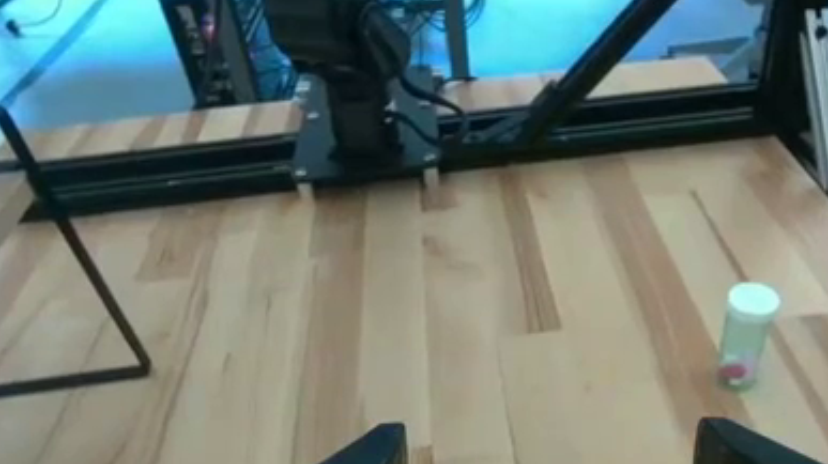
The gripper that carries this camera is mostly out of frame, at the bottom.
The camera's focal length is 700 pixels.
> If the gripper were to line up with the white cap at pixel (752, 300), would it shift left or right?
I'm going with right.
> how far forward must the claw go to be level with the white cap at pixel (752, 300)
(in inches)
About 10.1 inches along the axis.
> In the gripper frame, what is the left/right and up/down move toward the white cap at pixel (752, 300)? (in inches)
Move the gripper 5.1 inches to the right and 2.2 inches down.
